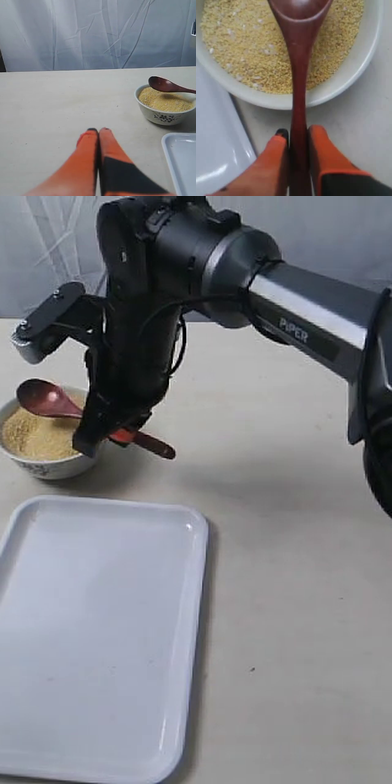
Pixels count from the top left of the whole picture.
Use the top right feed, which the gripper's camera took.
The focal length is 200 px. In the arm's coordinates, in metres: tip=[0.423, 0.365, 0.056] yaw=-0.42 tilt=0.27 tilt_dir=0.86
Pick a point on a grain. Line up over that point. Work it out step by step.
Grain: at (244, 44)
Going straight down, the gripper lands at: (299, 146)
Gap right in the image ≈ -0.037 m
Gap up in the image ≈ 0.061 m
Image right, in the arm's axes = (cos(yaw), sin(yaw)) = (cos(-0.42), sin(-0.42)) = (0.913, -0.408)
Image up, in the arm's axes = (-sin(yaw), cos(yaw)) = (0.408, 0.913)
Move = gap right * image right + gap up * image up = -0.037 * (0.913, -0.408) + 0.061 * (0.408, 0.913) = (-0.009, 0.071) m
New position = tip + move = (0.423, 0.365) + (-0.009, 0.071) = (0.414, 0.436) m
Length of the move = sqrt((-0.009)^2 + 0.071^2) = 0.072 m
Lined up to begin with (within 0.02 m)? 0.072 >= 0.02, so no
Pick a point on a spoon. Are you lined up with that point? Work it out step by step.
Spoon: at (298, 61)
Going straight down, the gripper lands at: (299, 146)
Gap right in the image ≈ -0.003 m
Gap up in the image ≈ 0.049 m
Image right, in the arm's axes = (cos(yaw), sin(yaw)) = (cos(-0.42), sin(-0.42)) = (0.913, -0.408)
Image up, in the arm's axes = (-sin(yaw), cos(yaw)) = (0.408, 0.913)
Move = gap right * image right + gap up * image up = -0.003 * (0.913, -0.408) + 0.049 * (0.408, 0.913) = (0.017, 0.046) m
New position = tip + move = (0.423, 0.365) + (0.017, 0.046) = (0.440, 0.411) m
Length of the move = sqrt(0.017^2 + 0.046^2) = 0.049 m
Lined up (within 0.02 m)? 0.049 >= 0.02, so no
